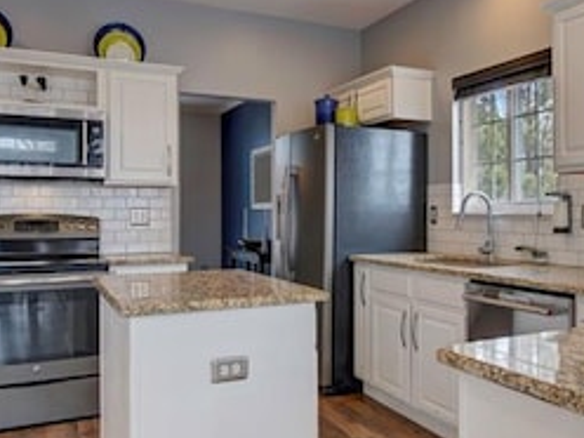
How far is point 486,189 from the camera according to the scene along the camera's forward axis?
147 inches

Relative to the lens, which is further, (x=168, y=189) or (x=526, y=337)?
(x=168, y=189)

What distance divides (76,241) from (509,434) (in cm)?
345

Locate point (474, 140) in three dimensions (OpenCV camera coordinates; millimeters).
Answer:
(1214, -523, 3835)

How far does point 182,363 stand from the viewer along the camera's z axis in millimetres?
1937

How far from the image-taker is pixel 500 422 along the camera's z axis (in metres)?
0.98

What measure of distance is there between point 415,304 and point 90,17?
291 cm

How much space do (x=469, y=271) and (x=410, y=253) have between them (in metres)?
1.25

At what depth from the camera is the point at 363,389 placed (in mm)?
3853

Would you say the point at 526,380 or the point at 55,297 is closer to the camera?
the point at 526,380

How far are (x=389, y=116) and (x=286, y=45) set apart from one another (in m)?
1.20

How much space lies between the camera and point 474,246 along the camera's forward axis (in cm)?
371

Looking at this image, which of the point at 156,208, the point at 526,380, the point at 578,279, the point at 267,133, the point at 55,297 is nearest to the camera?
the point at 526,380

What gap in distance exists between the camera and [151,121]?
13.3 feet

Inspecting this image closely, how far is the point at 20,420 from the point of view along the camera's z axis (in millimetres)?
3447

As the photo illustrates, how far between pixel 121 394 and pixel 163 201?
2.44 metres

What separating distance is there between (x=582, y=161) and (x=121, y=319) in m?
2.03

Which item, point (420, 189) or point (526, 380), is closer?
point (526, 380)

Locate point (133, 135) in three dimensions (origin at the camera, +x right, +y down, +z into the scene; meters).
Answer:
(-1.00, -0.55, 4.01)

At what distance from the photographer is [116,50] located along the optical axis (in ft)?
13.7

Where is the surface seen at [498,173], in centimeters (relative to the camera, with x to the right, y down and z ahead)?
(130, -29, 363)

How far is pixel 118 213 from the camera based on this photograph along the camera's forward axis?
4259mm

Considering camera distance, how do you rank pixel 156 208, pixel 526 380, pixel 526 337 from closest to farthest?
pixel 526 380, pixel 526 337, pixel 156 208
